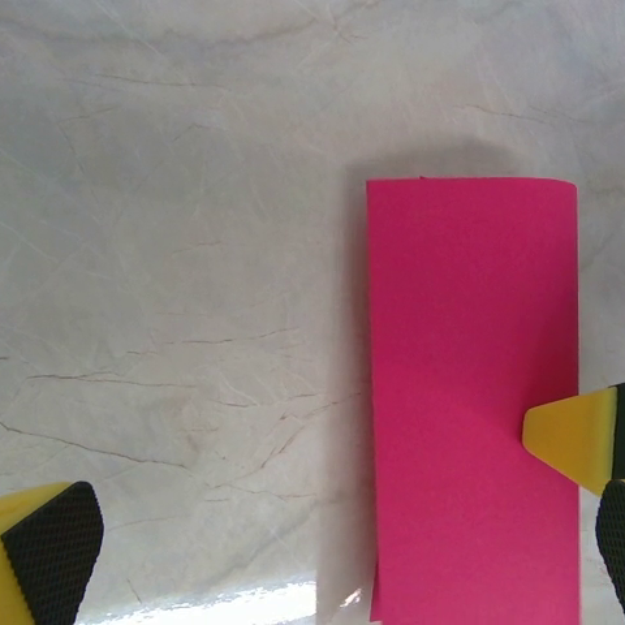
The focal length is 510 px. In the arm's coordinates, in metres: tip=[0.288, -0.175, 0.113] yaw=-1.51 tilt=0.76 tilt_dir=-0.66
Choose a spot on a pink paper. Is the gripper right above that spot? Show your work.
Pink paper: pixel (475, 276)
Where the gripper would land: (194, 441)
Offset right in the image ~ 0.096 m
Offset up in the image ~ 0.059 m
Image right, in the arm's axes = (cos(yaw), sin(yaw)) = (cos(-1.51), sin(-1.51)) = (0.061, -0.998)
Image up, in the arm's axes = (-sin(yaw), cos(yaw)) = (0.998, 0.061)
Move = offset right * image right + offset up * image up = 0.096 * (0.061, -0.998) + 0.059 * (0.998, 0.061) = (0.065, -0.092) m
Goal = tip + move = (0.288, -0.175) + (0.065, -0.092) = (0.353, -0.267) m
Distance to move = sqrt(0.065**2 + (-0.092)**2) = 0.113 m
Lined up (within 0.02 m)? 0.113 >= 0.02, so no
